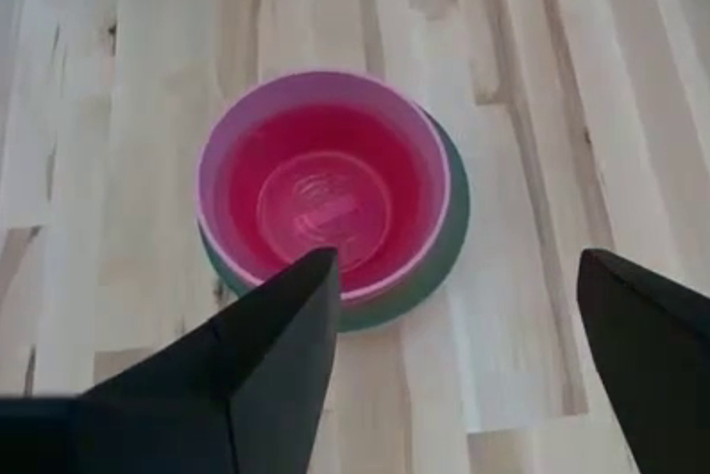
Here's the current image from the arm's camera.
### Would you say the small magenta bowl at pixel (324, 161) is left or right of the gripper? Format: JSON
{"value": "left"}

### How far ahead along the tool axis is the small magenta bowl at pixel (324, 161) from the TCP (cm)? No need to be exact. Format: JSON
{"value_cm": 30}

